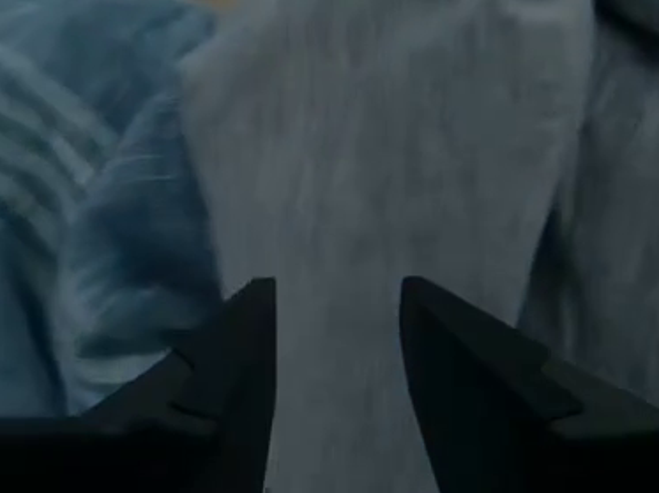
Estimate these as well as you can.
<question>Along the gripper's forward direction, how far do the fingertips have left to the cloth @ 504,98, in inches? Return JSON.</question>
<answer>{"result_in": 2.2}</answer>
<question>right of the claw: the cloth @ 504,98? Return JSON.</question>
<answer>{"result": true}</answer>
